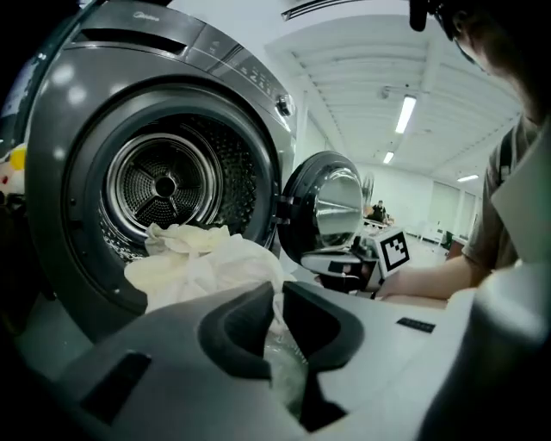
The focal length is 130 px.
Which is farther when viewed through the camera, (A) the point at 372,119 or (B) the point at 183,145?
(A) the point at 372,119

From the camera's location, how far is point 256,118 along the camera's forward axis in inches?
9.71

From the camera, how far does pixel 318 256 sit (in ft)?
0.726

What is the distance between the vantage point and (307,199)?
38.3 centimetres

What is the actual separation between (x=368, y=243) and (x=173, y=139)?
782mm

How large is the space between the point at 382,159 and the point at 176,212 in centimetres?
572.2

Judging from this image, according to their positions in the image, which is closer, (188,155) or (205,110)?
(205,110)

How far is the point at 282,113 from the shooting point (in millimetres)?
305

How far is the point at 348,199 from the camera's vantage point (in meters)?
0.470

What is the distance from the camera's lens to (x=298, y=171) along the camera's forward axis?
373mm

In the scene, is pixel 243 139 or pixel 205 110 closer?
pixel 205 110

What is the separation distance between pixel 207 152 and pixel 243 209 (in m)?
0.350

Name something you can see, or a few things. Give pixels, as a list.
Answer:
- cloth (207, 263)

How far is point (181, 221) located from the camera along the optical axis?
0.580 m

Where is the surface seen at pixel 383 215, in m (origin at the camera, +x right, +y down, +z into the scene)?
(3.157, -0.120, 3.187)

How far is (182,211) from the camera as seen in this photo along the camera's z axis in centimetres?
57.6

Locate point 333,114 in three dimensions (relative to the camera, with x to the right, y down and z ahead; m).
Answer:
(1.410, -2.578, 2.524)

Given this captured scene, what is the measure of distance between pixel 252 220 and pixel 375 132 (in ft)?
13.701
